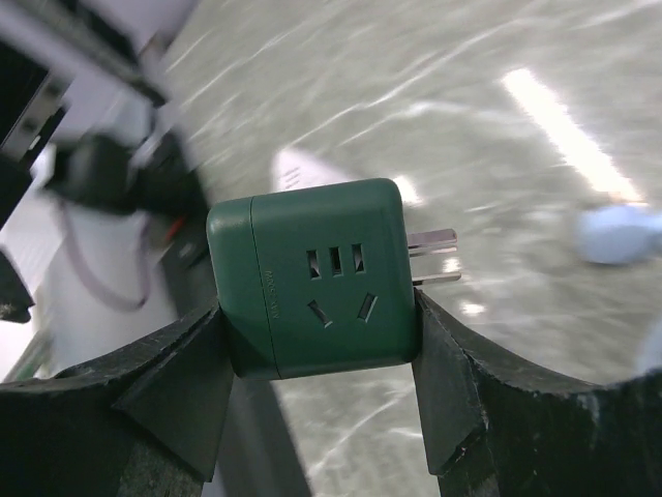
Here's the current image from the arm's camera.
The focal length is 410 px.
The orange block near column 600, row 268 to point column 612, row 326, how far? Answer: No orange block in this image.
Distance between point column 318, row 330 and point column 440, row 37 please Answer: About 0.305 meters.
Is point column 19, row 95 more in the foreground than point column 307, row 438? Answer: Yes.
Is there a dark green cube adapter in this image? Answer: Yes.
